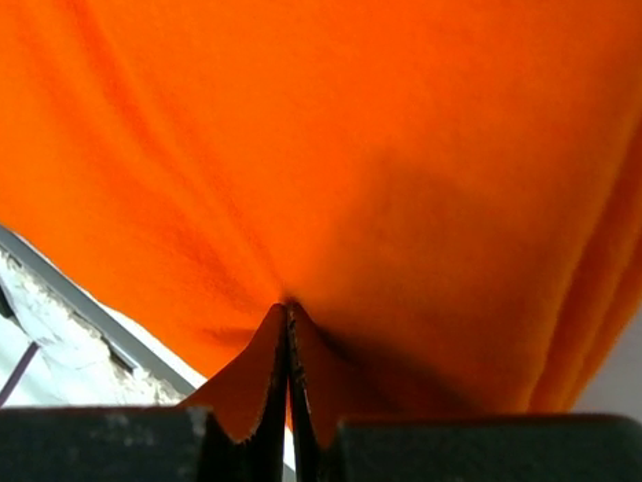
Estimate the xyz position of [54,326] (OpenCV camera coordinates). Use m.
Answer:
(-0.163, 0.052, 0.322)

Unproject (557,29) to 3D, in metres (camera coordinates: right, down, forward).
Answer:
(0.033, -0.029, 0.075)

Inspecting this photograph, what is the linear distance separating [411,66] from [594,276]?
0.047m

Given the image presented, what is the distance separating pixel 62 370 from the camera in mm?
390

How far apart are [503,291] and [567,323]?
0.013 meters

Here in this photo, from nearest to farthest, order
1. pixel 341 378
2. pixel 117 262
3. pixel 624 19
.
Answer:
pixel 624 19 → pixel 341 378 → pixel 117 262

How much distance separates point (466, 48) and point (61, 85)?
11.0 cm

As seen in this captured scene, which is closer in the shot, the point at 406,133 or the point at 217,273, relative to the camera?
the point at 406,133

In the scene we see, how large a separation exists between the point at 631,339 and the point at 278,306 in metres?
0.081

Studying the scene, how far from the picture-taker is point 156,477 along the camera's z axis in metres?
0.031

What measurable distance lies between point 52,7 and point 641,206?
5.29 inches

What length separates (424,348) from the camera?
0.388 feet

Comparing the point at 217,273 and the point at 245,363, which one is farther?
the point at 217,273

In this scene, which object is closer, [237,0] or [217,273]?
[237,0]

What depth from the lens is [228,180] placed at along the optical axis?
0.125 meters

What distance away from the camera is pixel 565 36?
75 millimetres

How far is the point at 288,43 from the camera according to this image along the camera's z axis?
9.9 centimetres

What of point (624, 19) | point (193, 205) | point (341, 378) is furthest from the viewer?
point (193, 205)

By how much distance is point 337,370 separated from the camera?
9.9 centimetres

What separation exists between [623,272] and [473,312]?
0.027m

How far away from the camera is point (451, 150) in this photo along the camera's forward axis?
94 mm

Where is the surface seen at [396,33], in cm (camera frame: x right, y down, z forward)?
(1.2, -3.4, 8.8)

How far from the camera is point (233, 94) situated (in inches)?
4.41
